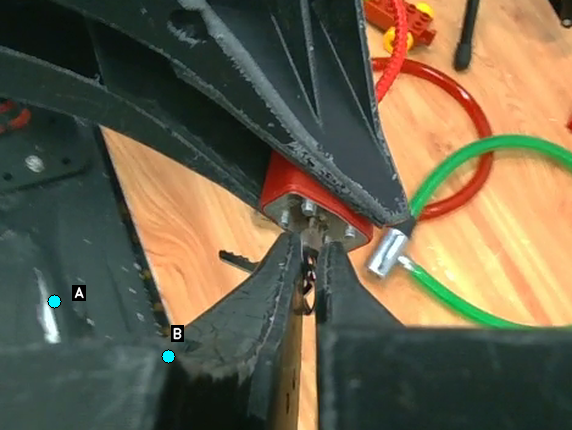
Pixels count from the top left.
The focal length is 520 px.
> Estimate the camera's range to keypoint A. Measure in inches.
14.5 in
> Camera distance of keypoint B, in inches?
1.6 in
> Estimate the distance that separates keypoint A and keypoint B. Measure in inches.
14.2 in
